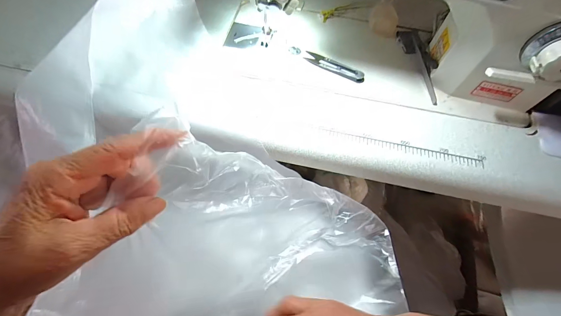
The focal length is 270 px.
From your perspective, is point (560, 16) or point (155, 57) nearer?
point (560, 16)

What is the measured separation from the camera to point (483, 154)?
0.355m

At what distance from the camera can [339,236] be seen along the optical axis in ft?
1.027

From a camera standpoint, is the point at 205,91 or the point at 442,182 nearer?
the point at 442,182

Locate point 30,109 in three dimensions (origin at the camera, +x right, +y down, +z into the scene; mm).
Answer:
(-347, -67, 379)

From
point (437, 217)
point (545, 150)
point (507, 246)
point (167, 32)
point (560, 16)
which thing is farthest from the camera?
point (437, 217)

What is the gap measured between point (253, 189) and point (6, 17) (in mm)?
832

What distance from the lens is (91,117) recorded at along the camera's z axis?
373 millimetres

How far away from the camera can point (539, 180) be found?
1.109ft

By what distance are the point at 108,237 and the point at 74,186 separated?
0.117ft

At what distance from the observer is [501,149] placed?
0.360m

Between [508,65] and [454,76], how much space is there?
58 mm

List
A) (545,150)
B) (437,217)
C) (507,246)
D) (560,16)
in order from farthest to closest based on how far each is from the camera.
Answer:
(437,217) → (507,246) → (545,150) → (560,16)

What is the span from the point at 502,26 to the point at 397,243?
0.674m

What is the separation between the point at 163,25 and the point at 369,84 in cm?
33.3

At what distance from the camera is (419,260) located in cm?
78.4

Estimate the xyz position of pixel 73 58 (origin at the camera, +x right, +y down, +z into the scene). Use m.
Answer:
(-0.279, -0.135, 0.369)

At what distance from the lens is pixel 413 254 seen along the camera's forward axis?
79.9 centimetres

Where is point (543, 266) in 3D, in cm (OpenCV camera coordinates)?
(46.3, 19.0, 48.1)

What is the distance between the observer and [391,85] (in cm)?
40.6

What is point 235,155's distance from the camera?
222 millimetres

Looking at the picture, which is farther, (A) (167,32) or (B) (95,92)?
(A) (167,32)

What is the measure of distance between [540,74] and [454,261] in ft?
2.231
